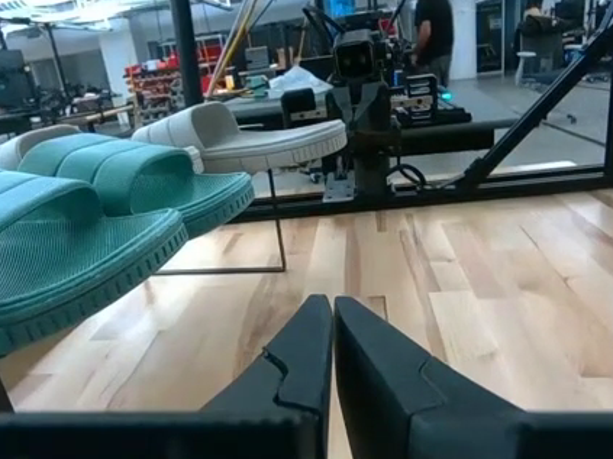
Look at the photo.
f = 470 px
The z-distance from the camera to pixel (x=263, y=212) is 61.8 cm.
The camera is separated from pixel (x=297, y=338) by 8.1 cm.
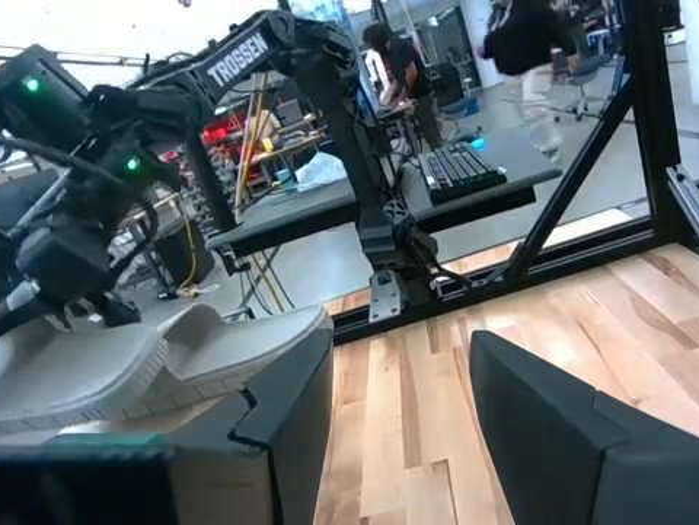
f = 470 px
The z-distance from the camera to pixel (x=316, y=165) is 121.6 cm.
The camera is separated from pixel (x=5, y=279) by 35.7 cm.
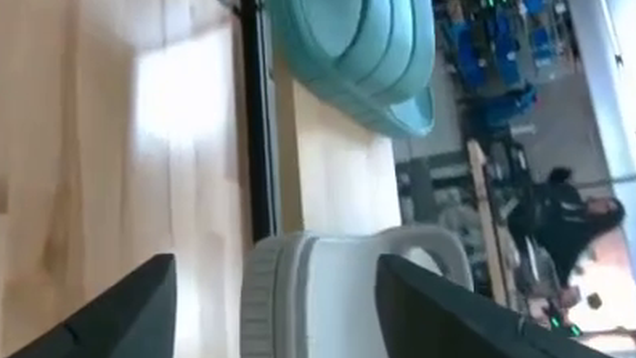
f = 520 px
The z-distance from the camera to pixel (x=525, y=291) is 317.3 cm.
The camera is separated from pixel (x=37, y=301) by 26.9 cm.
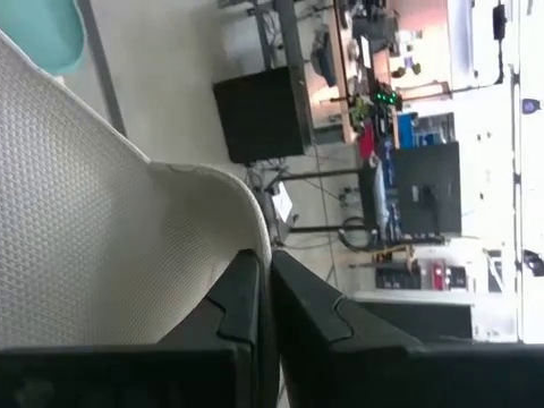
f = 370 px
The z-distance from the camera to pixel (x=528, y=227) is 410.3 cm.
The camera is separated from pixel (x=524, y=230) by 412.1 cm.
